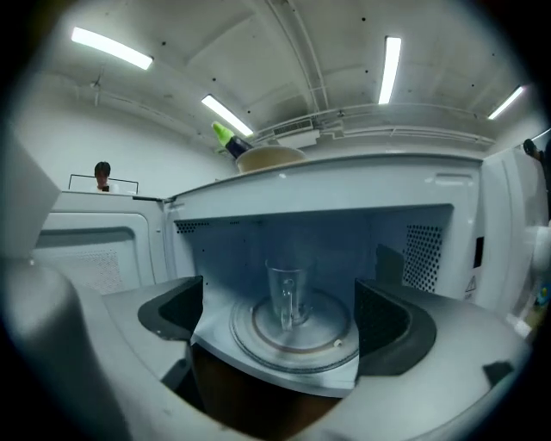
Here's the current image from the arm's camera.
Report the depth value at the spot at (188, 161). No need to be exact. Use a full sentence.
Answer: Judging by eye, the spot at (188, 161) is 2.7 meters from the camera.
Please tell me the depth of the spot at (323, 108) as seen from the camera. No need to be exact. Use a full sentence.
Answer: The distance from the camera to the spot at (323, 108) is 2.5 meters.
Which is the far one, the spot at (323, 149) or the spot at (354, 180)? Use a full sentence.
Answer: Of the spot at (323, 149) and the spot at (354, 180), the more distant from the viewpoint is the spot at (323, 149).
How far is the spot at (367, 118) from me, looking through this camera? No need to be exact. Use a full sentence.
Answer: The picture puts the spot at (367, 118) at a depth of 2.4 meters.
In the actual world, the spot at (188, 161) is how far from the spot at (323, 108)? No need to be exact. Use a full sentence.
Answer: The actual distance between the spot at (188, 161) and the spot at (323, 108) is close to 3.6 meters.
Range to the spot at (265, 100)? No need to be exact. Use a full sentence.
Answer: The spot at (265, 100) lies at roughly 2.3 meters from the camera.
